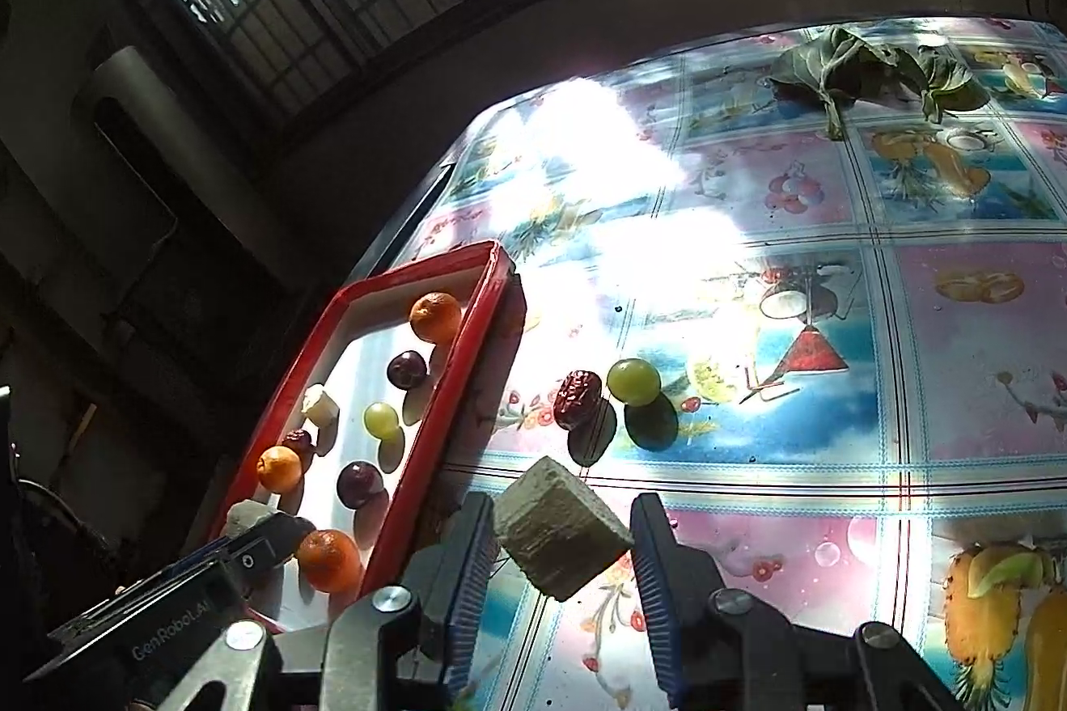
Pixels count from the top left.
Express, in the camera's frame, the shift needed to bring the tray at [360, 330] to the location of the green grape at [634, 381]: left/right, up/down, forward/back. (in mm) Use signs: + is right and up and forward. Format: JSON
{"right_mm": 217, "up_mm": -48, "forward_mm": -202}
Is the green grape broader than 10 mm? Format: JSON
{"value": true}
